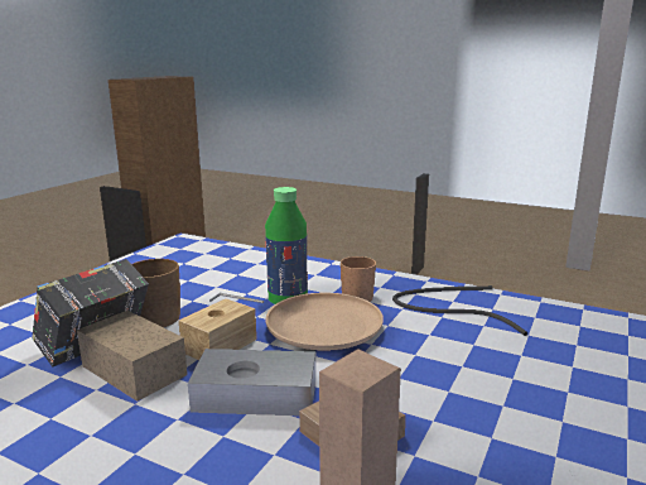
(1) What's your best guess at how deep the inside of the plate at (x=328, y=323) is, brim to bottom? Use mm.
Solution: 14
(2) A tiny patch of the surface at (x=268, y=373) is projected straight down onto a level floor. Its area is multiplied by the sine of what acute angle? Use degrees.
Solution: 90
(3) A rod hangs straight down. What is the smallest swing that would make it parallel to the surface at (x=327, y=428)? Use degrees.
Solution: 0
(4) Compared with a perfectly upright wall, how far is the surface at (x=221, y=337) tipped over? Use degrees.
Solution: 0
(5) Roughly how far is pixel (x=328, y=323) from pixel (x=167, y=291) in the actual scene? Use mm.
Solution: 208
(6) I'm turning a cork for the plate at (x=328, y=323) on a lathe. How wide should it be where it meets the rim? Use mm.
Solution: 142
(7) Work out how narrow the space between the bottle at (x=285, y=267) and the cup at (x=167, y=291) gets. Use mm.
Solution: 119
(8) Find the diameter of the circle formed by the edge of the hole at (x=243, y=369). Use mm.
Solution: 33
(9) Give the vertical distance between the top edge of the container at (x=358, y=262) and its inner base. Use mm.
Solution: 46
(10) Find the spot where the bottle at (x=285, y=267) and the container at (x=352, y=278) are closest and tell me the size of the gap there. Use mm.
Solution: 46
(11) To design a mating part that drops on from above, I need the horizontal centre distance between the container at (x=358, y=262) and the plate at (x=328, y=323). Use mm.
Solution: 104
